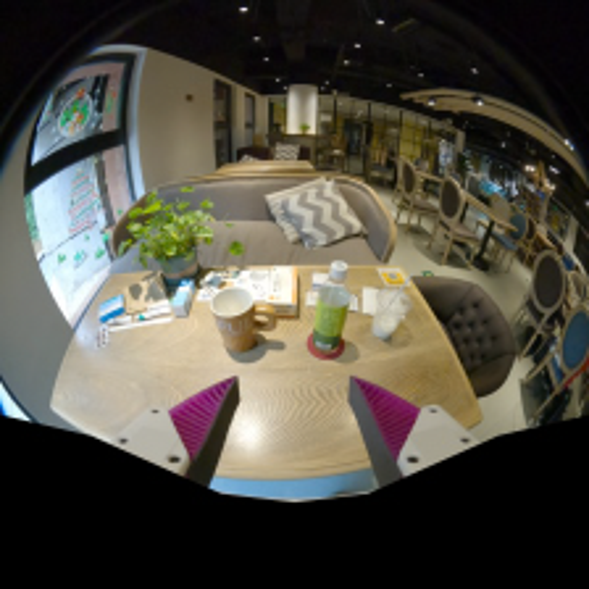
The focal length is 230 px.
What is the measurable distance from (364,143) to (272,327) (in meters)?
6.472

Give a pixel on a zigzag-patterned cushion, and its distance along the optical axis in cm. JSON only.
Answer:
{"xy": [314, 214], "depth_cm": 129.8}

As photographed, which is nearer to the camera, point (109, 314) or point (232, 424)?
point (232, 424)

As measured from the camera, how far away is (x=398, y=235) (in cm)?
275.1

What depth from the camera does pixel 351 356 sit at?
50.1 centimetres

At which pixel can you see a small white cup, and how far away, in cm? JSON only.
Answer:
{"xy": [390, 322], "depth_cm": 49.5}

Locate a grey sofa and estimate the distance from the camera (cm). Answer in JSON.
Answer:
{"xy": [243, 206], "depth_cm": 150.0}

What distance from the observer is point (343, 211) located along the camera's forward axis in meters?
1.324

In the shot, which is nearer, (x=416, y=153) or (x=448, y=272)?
(x=448, y=272)

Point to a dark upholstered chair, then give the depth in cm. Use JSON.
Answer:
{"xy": [474, 327], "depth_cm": 75.9}

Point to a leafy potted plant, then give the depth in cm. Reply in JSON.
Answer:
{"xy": [174, 237], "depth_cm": 54.0}

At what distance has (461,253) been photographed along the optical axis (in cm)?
251.5

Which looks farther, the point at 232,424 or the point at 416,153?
the point at 416,153

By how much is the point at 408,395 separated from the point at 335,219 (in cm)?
111.3

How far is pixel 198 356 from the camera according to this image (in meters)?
0.481

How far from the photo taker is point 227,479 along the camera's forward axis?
0.927 ft

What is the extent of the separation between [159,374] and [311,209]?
1179mm

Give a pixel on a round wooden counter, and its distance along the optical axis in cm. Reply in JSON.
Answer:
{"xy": [159, 395], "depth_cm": 39.0}

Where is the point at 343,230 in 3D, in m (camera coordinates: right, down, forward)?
(0.284, -0.381, 1.331)

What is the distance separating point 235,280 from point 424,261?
7.491 ft

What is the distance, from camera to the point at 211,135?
267.4cm

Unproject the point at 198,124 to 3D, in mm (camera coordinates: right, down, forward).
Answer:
(-1275, -2204, 2175)

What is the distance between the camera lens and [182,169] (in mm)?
2087
